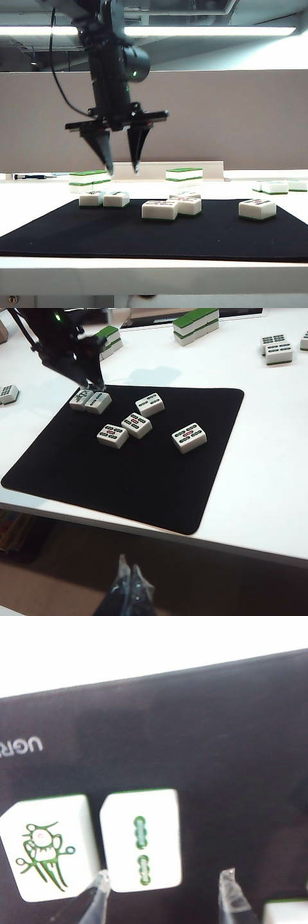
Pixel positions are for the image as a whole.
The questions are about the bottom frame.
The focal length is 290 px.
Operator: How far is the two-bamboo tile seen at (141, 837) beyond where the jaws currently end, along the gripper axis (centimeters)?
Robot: 3.4 centimeters.
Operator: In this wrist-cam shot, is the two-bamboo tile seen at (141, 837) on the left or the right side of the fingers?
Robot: Left.
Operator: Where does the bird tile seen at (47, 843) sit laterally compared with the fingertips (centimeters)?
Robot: Left by 5.3 centimeters.
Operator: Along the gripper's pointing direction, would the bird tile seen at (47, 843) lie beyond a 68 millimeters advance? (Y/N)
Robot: N.
